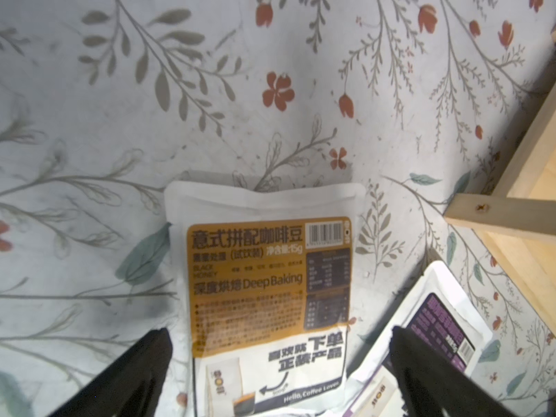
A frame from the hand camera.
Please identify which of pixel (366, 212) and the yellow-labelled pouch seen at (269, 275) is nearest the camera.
the yellow-labelled pouch seen at (269, 275)
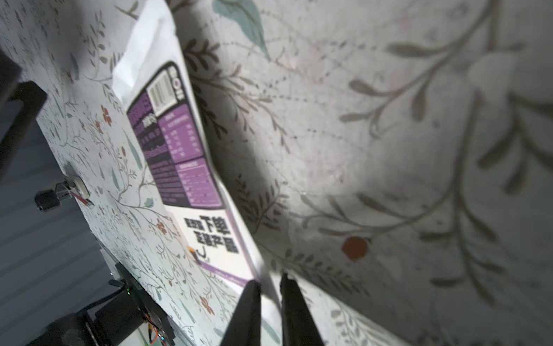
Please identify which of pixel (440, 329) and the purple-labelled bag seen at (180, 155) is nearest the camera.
pixel (440, 329)
